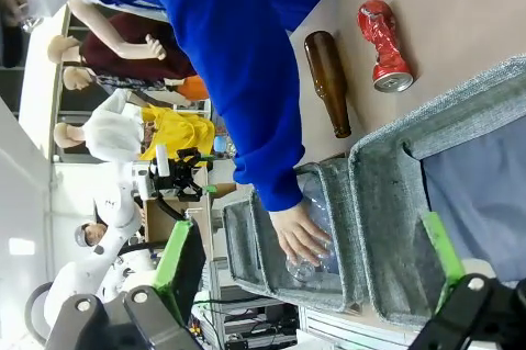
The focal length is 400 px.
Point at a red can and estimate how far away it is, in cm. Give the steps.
Pixel: (384, 48)
Edges: (373, 0), (397, 91)
Size in pixels = sqrt((397 - 373)^2 + (91 - 0)^2) = 94 px
Real size: about 13.0 cm
Distance = focal length * real size / size in pixels = 400 * 13.0 / 94 = 55.3 cm
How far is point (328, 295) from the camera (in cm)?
59.6
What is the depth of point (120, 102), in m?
2.487
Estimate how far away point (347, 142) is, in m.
0.660
